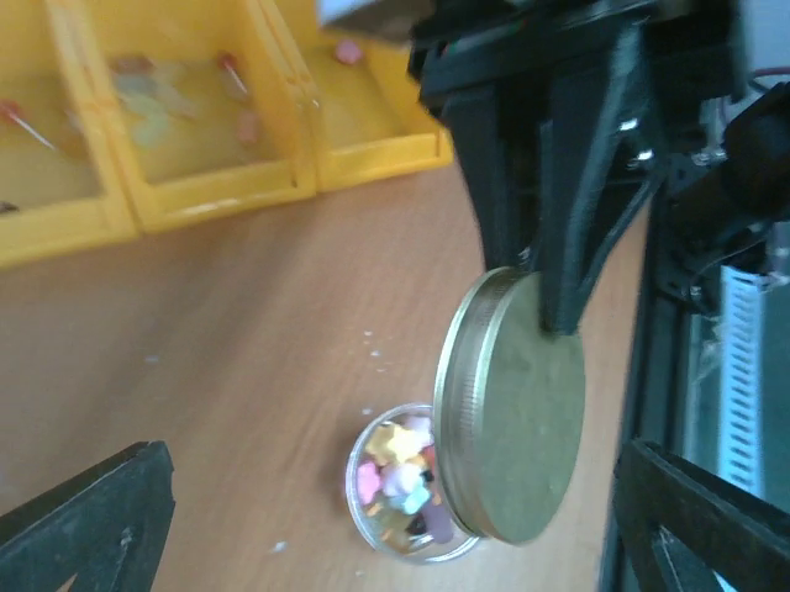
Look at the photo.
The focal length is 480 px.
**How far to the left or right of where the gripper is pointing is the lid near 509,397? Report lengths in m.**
Looks like 0.032 m right.

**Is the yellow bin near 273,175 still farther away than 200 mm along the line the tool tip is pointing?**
yes

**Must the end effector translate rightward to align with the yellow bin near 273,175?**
no

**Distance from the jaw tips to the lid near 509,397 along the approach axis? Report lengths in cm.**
About 3.7 cm, forward only.

